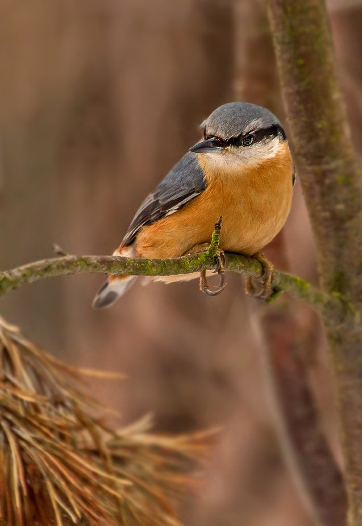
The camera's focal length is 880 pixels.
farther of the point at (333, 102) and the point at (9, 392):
the point at (333, 102)
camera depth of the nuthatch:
38.4 cm
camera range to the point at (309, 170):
41.7 cm
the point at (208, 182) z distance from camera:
38.5 cm
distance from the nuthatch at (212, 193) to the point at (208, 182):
0.5 cm
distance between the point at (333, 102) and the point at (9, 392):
19.5 cm
